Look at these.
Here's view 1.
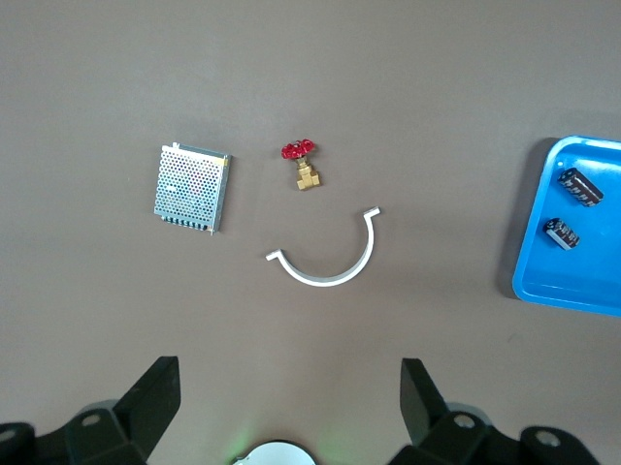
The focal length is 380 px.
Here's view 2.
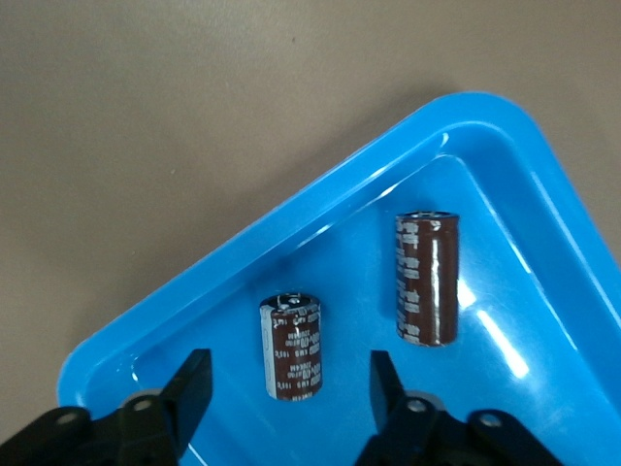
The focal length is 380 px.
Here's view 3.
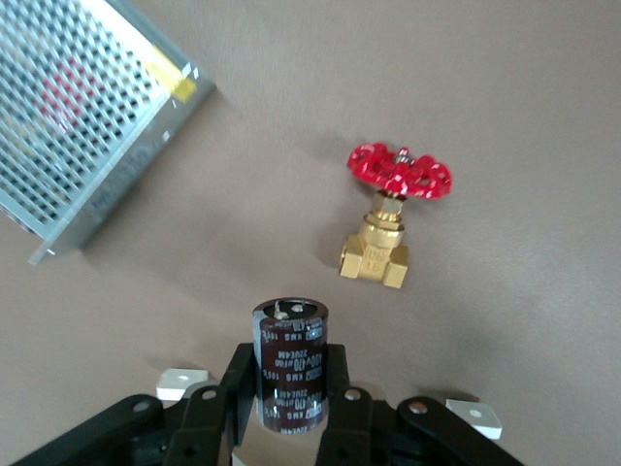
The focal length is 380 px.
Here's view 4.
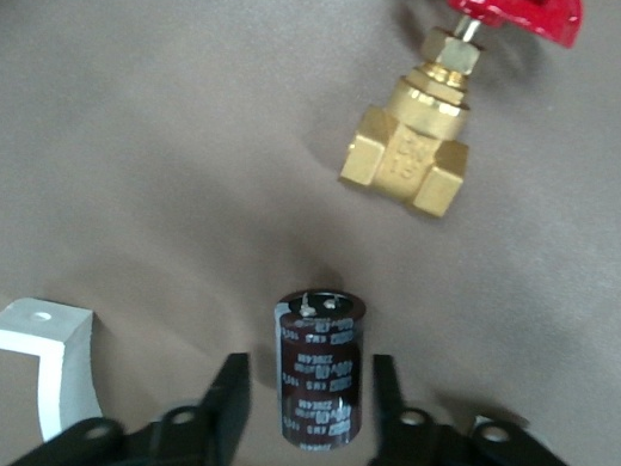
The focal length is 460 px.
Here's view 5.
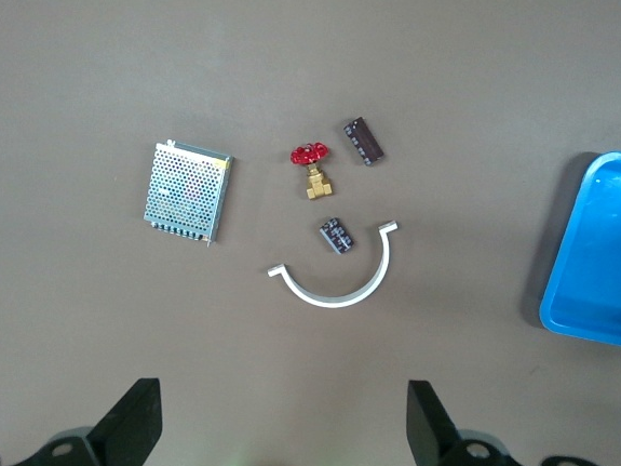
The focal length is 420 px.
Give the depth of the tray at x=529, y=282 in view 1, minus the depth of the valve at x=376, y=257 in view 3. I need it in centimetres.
42.3 cm
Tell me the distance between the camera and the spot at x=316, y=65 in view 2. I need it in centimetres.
18.5 cm
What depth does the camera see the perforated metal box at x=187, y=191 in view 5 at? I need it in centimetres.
59.1 cm
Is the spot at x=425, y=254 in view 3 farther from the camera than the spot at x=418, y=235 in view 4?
yes
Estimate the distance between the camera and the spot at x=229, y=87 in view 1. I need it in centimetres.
58.8 cm
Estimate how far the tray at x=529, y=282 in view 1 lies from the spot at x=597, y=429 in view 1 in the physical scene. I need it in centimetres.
31.4 cm
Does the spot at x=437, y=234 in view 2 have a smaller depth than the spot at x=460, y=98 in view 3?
yes
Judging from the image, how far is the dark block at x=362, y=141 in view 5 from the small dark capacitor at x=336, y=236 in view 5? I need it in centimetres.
13.6 cm
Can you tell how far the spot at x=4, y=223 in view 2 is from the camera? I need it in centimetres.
20.2 cm
